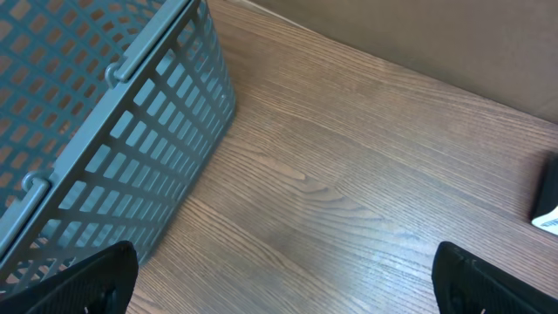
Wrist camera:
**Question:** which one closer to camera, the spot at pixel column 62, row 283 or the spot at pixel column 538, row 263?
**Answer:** spot at pixel column 62, row 283

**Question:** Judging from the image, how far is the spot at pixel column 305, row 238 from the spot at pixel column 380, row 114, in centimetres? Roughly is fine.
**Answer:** 24

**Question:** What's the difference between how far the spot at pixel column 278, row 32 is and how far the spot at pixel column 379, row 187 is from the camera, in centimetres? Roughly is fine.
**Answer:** 13

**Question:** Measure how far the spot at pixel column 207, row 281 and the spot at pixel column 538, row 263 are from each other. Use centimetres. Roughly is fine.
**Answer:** 46

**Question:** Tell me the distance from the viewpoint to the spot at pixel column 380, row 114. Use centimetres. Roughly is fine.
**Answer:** 48

